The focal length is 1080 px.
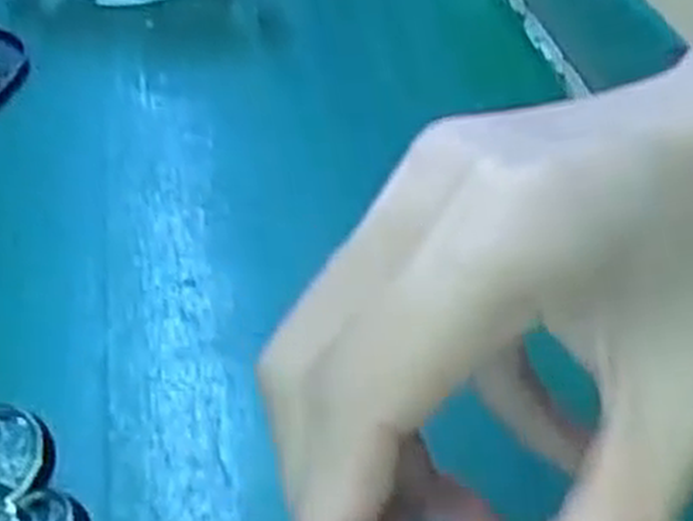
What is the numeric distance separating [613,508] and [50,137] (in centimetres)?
26.2

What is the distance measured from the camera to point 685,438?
0.582 ft

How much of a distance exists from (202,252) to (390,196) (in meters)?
0.154

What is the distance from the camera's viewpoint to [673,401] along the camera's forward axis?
178mm

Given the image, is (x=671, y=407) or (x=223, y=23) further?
(x=223, y=23)

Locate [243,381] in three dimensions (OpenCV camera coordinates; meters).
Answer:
(-0.027, 0.032, 0.290)

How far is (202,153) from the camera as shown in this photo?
369 millimetres

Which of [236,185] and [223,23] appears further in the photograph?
[223,23]

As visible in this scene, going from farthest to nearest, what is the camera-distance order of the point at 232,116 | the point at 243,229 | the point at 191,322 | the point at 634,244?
the point at 232,116
the point at 243,229
the point at 191,322
the point at 634,244

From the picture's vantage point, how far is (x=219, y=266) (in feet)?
1.064

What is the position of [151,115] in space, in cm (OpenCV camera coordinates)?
(-6.9, -5.2, 38.6)

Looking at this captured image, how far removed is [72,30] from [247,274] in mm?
169

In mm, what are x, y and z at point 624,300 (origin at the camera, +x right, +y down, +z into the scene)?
(44, 6, 171)

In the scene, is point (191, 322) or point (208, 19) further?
point (208, 19)

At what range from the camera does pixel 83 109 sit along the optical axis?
388 mm

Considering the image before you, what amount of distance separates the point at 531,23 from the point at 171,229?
0.202 m

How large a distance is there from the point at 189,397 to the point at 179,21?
0.684 ft

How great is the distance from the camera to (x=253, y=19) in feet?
1.444

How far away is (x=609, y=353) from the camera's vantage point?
0.176 meters

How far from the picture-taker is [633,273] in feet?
0.555

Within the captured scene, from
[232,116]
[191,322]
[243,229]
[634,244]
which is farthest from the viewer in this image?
[232,116]

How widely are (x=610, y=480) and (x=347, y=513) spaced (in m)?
0.043

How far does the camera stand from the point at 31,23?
0.431m
